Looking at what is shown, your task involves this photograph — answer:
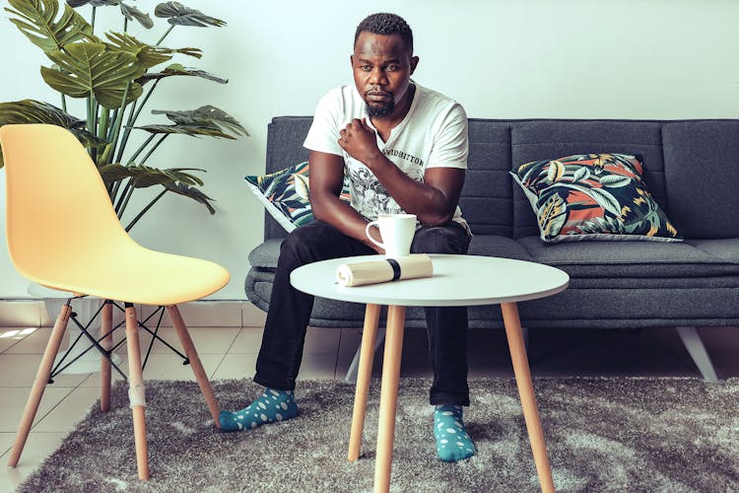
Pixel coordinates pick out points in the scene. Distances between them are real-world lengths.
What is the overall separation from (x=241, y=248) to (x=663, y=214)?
1600 mm

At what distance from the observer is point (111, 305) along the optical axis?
186cm

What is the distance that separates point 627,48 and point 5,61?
2430mm

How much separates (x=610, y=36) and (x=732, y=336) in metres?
1.25

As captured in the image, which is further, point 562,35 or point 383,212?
point 562,35

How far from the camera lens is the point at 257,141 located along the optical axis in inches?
113

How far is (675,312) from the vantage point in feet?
6.97

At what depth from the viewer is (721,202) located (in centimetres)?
254

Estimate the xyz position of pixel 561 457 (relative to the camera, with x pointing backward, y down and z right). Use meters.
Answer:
(-1.61, 0.47, 0.43)

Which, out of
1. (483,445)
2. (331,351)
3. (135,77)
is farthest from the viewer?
(331,351)

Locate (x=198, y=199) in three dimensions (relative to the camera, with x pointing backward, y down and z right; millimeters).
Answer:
(-2545, -166, -607)

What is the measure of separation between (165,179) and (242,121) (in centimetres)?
68

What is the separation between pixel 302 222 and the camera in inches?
90.1

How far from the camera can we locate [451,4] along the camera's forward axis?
2809mm

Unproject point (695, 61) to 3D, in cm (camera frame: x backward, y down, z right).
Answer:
(-285, -73, 129)

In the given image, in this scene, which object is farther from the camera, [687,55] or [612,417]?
[687,55]

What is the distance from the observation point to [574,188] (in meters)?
2.37

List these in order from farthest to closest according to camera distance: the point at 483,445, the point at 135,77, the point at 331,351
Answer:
the point at 331,351, the point at 135,77, the point at 483,445

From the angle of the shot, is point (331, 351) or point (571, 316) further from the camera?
point (331, 351)

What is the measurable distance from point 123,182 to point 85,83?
0.95 meters

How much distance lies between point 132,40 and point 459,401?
1377 mm

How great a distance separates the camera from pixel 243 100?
2.85 meters

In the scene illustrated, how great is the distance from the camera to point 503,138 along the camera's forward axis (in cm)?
263
